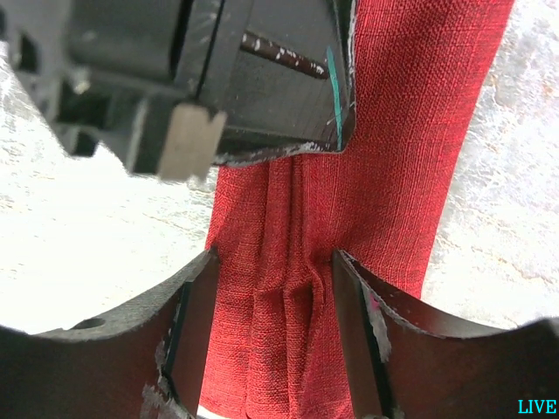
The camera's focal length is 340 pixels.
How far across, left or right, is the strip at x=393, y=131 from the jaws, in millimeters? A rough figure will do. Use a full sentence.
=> I need to move sideways to line up with the strip at x=393, y=131, and the move is 46 millimeters right.
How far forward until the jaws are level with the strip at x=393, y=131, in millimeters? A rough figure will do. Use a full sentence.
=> The forward offset of the strip at x=393, y=131 from the gripper's fingertips along the tool axis is 25 millimeters.
